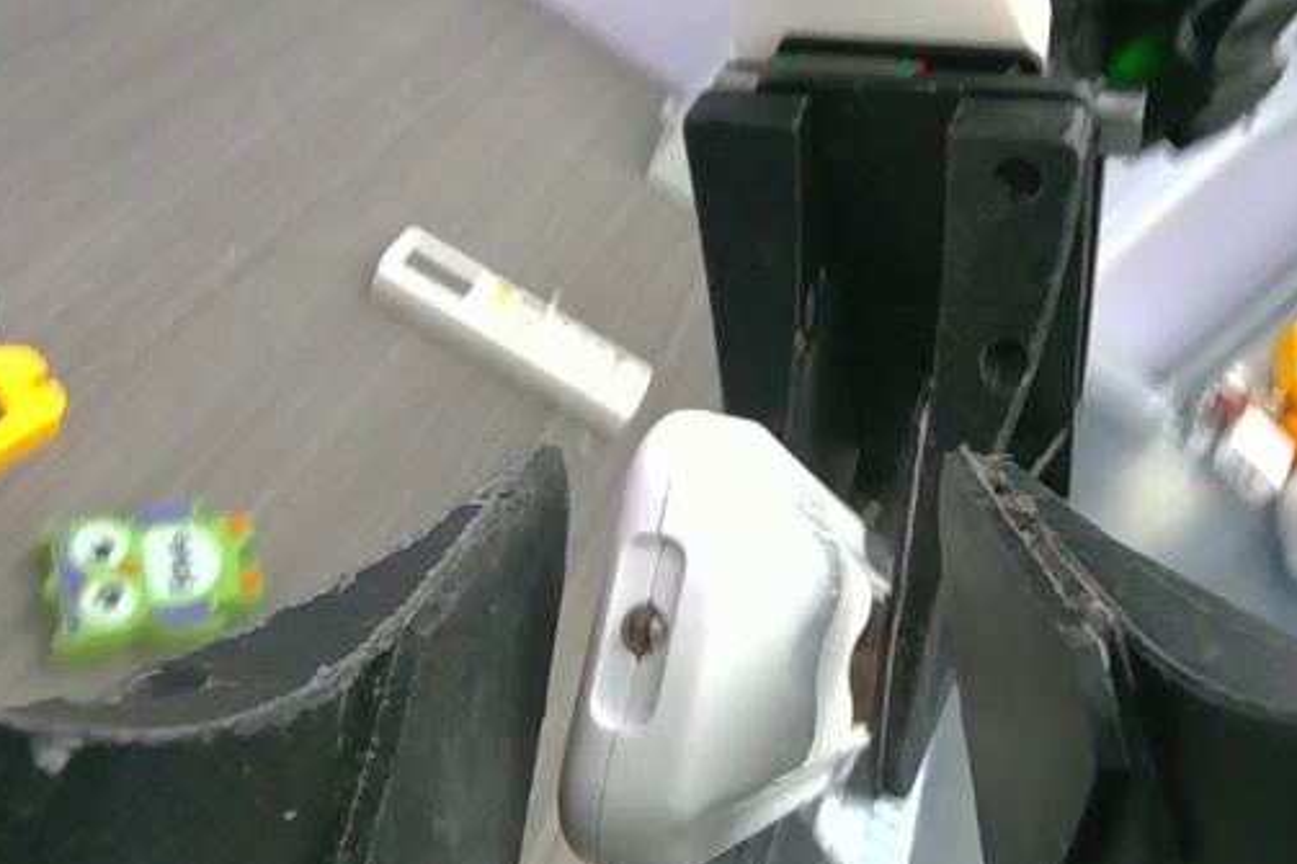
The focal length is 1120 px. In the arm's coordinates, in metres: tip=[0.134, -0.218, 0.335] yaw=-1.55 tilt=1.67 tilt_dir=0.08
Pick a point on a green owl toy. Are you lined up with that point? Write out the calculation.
Green owl toy: at (148, 576)
Spot straight below the gripper: below the image
Offset right in the image ~ -0.090 m
Offset up in the image ~ 0.136 m
Image right, in the arm's axes = (cos(yaw), sin(yaw)) = (cos(-1.55), sin(-1.55)) = (0.021, -1.000)
Image up, in the arm's axes = (-sin(yaw), cos(yaw)) = (1.000, 0.021)
Move = offset right * image right + offset up * image up = -0.090 * (0.021, -1.000) + 0.136 * (1.000, 0.021) = (0.134, 0.093) m
New position = tip + move = (0.134, -0.218) + (0.134, 0.093) = (0.268, -0.125) m
Distance to move = sqrt(0.134**2 + 0.093**2) = 0.163 m
Lined up (within 0.02 m)? 0.163 >= 0.02, so no
